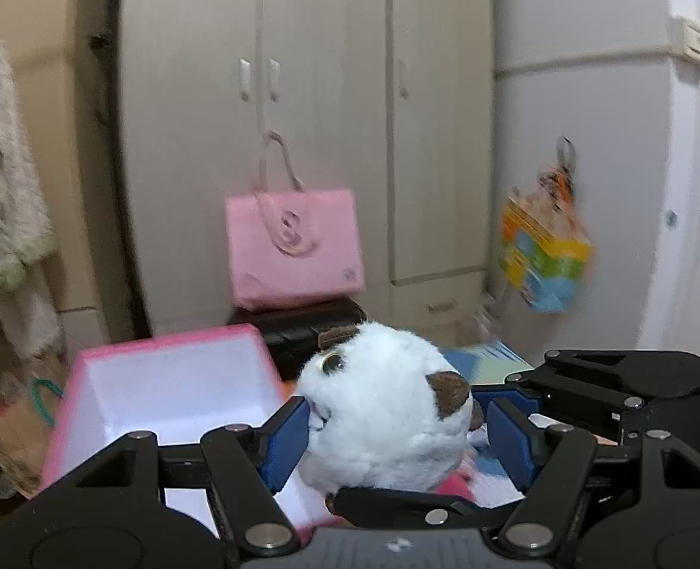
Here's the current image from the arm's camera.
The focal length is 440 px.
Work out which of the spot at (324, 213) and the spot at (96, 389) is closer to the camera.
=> spot at (96, 389)
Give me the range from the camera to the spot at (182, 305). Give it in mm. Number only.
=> 1113
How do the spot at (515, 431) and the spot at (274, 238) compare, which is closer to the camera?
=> spot at (515, 431)
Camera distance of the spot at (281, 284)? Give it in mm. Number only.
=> 1034
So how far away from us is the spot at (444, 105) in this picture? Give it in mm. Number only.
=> 1181
